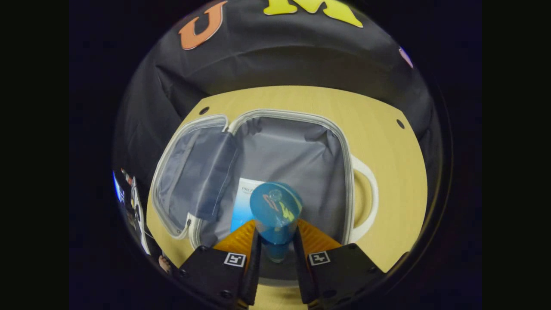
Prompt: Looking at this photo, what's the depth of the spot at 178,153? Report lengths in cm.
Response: 33.6

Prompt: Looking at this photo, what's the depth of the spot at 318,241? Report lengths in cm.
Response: 9.2

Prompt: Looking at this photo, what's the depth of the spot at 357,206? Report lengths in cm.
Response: 24.1

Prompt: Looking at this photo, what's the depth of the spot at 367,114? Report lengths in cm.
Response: 36.9

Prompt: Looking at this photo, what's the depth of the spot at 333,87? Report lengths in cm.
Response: 49.2

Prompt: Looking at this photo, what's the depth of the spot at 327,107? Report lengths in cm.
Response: 40.1

